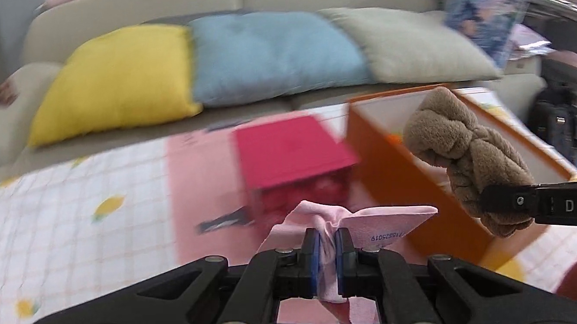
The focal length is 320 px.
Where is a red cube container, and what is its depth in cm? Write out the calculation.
Pixel: (291, 162)
Opposite edges: (244, 184), (357, 160)
Size in pixels = √((357 − 244)² + (184 − 160)²) = 116 px
Real size ≈ 12.5 cm
Depth = focal length × real size ÷ size in pixels = 320 × 12.5 ÷ 116 = 34.5 cm
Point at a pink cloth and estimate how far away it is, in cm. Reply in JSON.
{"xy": [380, 226], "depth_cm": 15.6}
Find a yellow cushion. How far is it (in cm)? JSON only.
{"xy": [130, 78], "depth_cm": 57.9}
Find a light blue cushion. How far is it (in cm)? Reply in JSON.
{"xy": [255, 56], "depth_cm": 67.5}
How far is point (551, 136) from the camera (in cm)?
94.2
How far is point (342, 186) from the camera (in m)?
0.374
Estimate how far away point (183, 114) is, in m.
0.610
